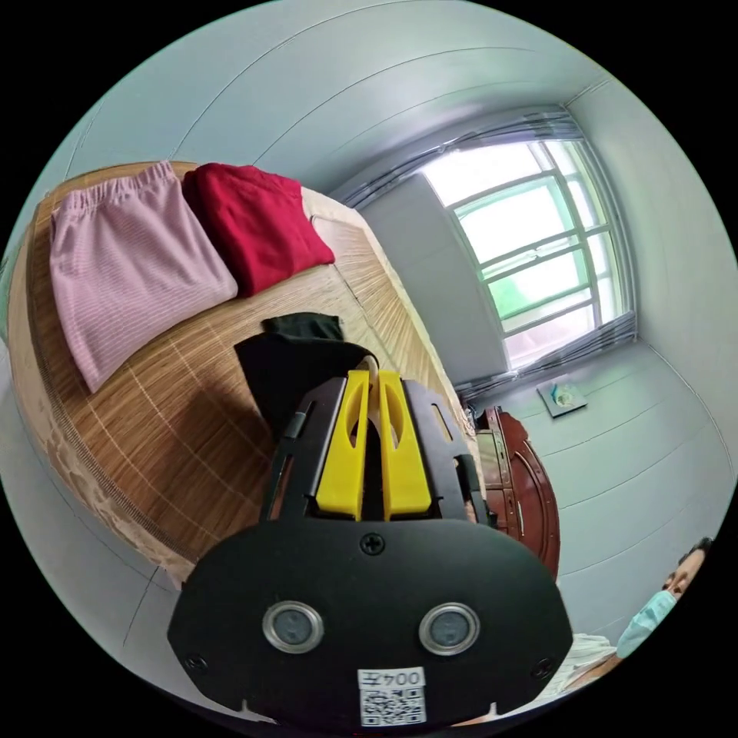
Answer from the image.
Q: For my depth test, please say which of pixel 443,268 and pixel 481,460 is the farther object.
A: pixel 443,268
Q: What's the z-distance of pixel 280,217 from the camera?
A: 0.41 m
Q: Roughly how far is pixel 419,480 from pixel 493,324 in the actual scene?
A: 2.88 m
Q: Find the distance between pixel 419,480 and the camera.
A: 0.07 m
Q: Depth estimate for pixel 531,340, please.
A: 2.49 m
Q: Calculate the distance from pixel 481,460 to pixel 531,340.
A: 1.81 m
Q: Please report the distance between the lens and pixel 523,414.
A: 2.33 m
